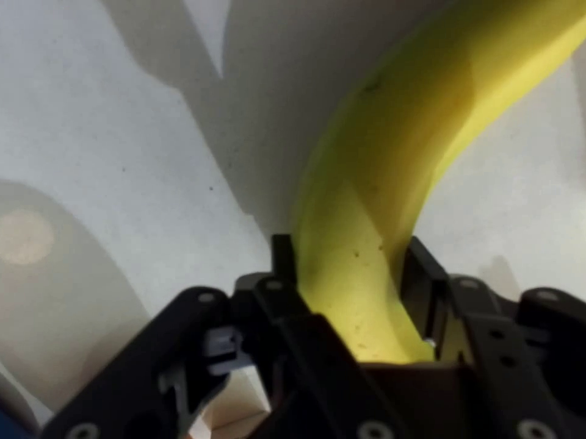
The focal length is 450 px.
Of the point at (84, 121) and the banana at pixel (386, 159), which has the smaller depth? Format: JSON
=> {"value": "banana at pixel (386, 159)"}
What depth does the camera see the point at (285, 189) at, in inches? Format: JSON
=> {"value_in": 6.8}
How far is the point at (375, 19) from me, looking through this camera, in inches? Format: JSON
=> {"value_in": 6.0}
how far between the banana at pixel (386, 159) and the point at (242, 35)
In inches, please. Format: JSON
=> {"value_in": 2.6}
which of the point at (409, 235) and the point at (178, 403) does the camera see from farther away
Format: JSON
=> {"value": "point at (409, 235)"}
quick check: the point at (242, 35) or the point at (28, 349) closer to cam? Format: JSON
=> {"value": "point at (242, 35)"}
Not the pixel distance, the real one: how far is the point at (28, 349) from the point at (84, 121), in inches? Format: JSON
=> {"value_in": 4.2}
